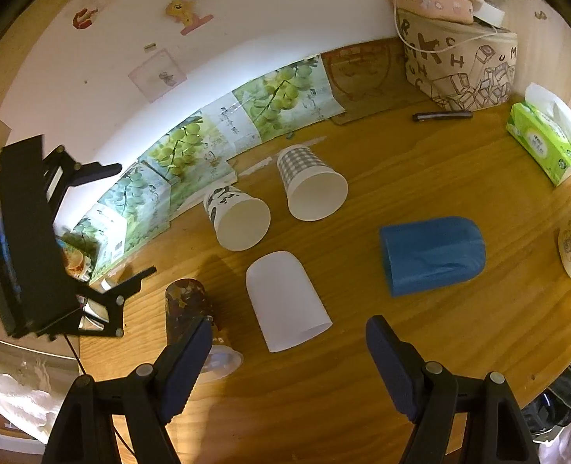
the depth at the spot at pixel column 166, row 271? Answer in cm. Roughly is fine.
37
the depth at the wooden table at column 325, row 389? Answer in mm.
211
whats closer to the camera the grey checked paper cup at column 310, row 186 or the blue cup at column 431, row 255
blue cup
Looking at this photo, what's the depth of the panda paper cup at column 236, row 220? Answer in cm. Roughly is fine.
28
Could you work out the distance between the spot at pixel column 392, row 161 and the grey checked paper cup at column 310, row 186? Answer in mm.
136
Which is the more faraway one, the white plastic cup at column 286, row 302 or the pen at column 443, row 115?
pen
